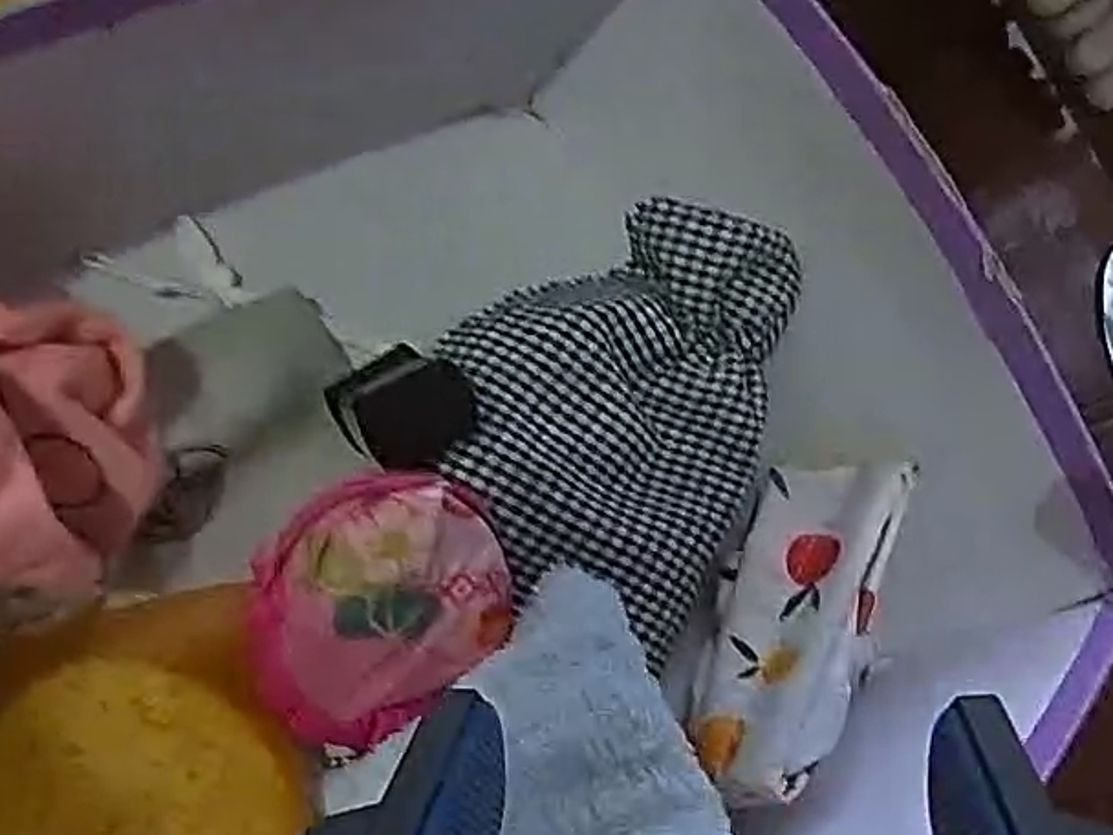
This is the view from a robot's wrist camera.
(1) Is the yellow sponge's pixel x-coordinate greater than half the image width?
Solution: no
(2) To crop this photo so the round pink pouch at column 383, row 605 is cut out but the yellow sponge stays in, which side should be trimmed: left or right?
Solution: right
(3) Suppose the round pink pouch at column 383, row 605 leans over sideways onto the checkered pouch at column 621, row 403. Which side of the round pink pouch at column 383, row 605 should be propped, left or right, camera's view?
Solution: right
